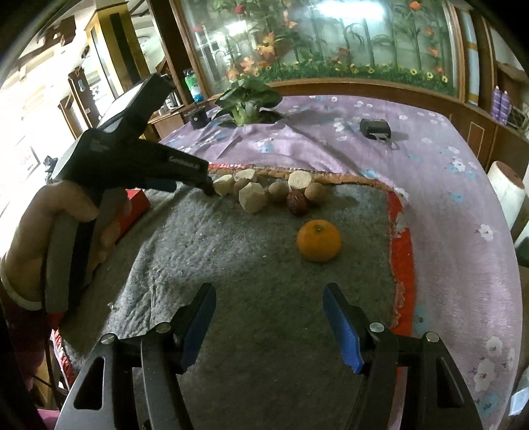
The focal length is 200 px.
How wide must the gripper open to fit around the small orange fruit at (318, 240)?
0.033 m

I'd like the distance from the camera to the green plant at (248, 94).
0.357 m

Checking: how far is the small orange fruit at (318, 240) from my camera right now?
0.142 m

